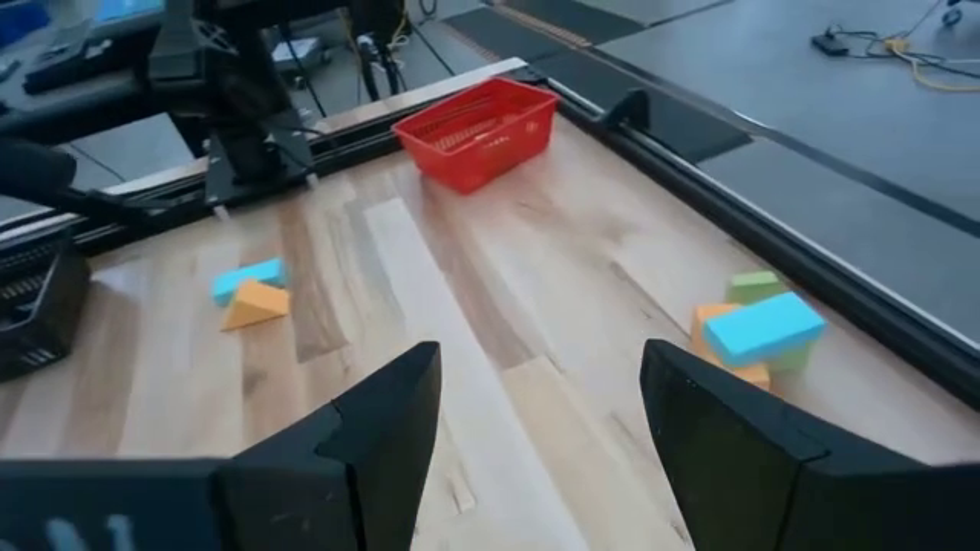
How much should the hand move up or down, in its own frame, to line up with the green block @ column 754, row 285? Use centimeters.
6.4 centimeters down

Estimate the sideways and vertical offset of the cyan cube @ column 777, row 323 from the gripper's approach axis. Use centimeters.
15.1 centimeters to the right, 6.9 centimeters down

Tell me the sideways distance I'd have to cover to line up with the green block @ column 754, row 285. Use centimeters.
16.0 centimeters to the right

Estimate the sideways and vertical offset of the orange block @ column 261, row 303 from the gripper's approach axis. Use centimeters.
21.1 centimeters to the left, 11.2 centimeters down

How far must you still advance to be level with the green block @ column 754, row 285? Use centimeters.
About 21.3 centimeters

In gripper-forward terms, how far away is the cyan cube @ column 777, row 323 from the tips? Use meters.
About 0.164 meters

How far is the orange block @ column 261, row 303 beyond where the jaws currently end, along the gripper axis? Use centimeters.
About 29.0 centimeters

